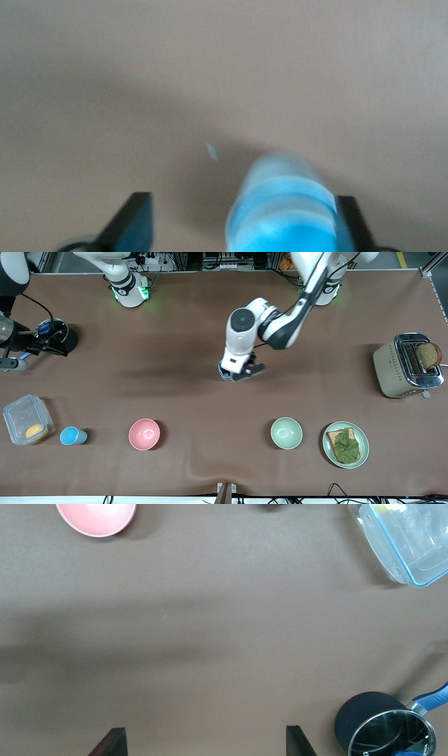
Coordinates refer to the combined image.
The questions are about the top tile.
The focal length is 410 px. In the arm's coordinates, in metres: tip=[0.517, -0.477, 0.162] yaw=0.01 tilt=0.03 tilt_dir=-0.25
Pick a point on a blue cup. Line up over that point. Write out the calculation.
Blue cup: at (284, 245)
Where the gripper would land: (250, 129)
Offset right in the image ≈ 0.019 m
Offset up in the image ≈ -0.025 m
Image right, in the arm's axes = (cos(yaw), sin(yaw)) = (cos(0.01), sin(0.01)) = (1.000, 0.010)
Image up, in the arm's axes = (-sin(yaw), cos(yaw)) = (-0.010, 1.000)
Move = offset right × image right + offset up × image up = 0.019 × (1.000, 0.010) + (-0.025) × (-0.010, 1.000) = (0.019, -0.025) m
Target = tip + move = (0.517, -0.477) + (0.019, -0.025) = (0.536, -0.502) m
Distance to move = √(0.019² + (-0.025)²) = 0.031 m
Lined up already (within 0.02 m)? 0.031 ≥ 0.02, so no
